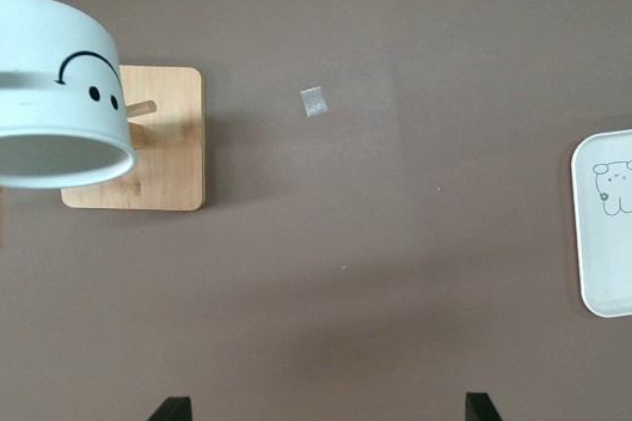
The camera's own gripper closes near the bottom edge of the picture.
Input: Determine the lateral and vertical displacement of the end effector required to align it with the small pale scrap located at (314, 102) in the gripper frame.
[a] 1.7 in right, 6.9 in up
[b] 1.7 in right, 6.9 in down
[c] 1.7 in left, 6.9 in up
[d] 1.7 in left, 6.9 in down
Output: [c] 1.7 in left, 6.9 in up
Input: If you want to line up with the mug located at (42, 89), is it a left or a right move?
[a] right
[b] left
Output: [b] left
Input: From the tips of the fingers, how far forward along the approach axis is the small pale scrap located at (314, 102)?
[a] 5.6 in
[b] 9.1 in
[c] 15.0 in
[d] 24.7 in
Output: [c] 15.0 in
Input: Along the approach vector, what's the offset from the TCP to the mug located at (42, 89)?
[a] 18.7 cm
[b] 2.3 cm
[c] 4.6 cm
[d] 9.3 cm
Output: [d] 9.3 cm
